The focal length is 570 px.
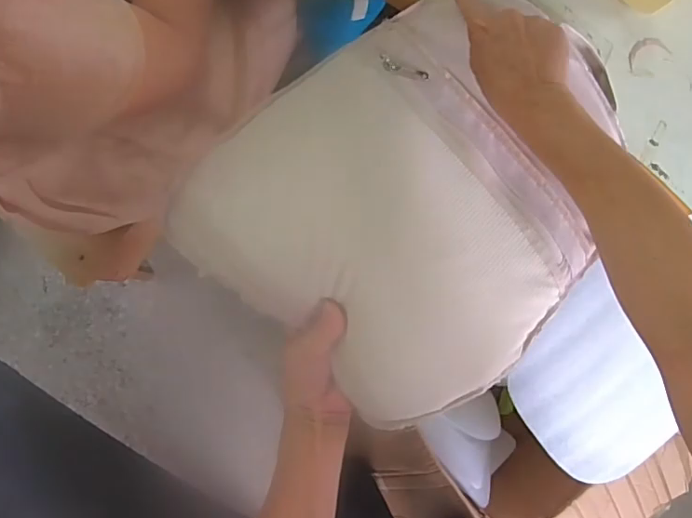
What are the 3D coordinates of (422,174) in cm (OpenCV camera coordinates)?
(5.7, -6.4, 42.4)

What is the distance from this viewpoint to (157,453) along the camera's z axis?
3.913ft

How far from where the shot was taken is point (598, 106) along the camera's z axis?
0.465 m

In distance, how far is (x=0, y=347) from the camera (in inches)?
44.84

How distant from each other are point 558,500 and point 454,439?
21.0 cm

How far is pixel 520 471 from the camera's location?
985 millimetres

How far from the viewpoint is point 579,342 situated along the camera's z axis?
59.6cm

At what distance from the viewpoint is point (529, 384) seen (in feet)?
1.949

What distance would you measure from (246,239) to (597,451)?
0.487 meters

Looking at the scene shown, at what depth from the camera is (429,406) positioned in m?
0.419

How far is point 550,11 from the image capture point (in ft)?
1.599

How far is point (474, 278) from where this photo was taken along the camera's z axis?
40.8 cm

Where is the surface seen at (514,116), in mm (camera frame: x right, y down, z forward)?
(116, -101, 379)

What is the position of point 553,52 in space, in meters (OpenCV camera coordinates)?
(0.149, -0.153, 0.376)
